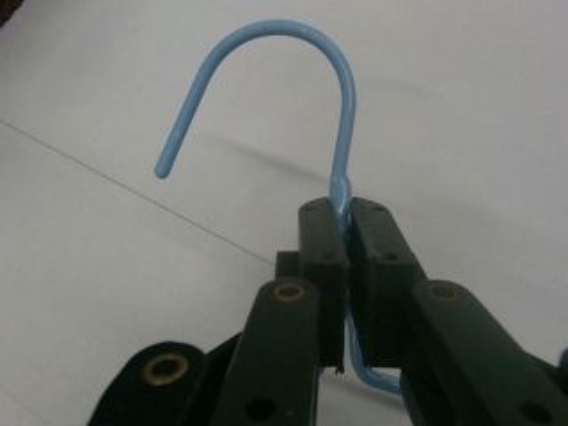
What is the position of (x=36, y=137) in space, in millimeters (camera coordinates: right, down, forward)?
(-122, -37, 196)

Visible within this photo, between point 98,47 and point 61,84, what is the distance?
28mm

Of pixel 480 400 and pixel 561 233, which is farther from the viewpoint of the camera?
pixel 561 233

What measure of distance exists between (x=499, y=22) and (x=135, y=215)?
7.41 inches

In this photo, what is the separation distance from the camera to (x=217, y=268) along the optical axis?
0.520ft

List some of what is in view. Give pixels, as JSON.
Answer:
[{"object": "hook", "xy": [283, 27]}]

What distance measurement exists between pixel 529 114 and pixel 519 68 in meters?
0.024

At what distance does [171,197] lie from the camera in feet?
0.566

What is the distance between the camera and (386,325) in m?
0.075

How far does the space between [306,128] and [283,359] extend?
13.3cm

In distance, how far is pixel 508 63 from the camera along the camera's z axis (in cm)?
16.6

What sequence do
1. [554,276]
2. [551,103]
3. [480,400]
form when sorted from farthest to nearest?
[551,103]
[554,276]
[480,400]

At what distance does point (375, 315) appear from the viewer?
0.246 feet

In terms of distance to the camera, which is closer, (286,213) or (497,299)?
(497,299)

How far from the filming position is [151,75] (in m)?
0.197

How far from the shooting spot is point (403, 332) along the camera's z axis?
75 millimetres

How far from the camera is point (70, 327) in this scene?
0.161 m

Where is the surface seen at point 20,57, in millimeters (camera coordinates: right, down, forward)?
(-143, -84, 216)
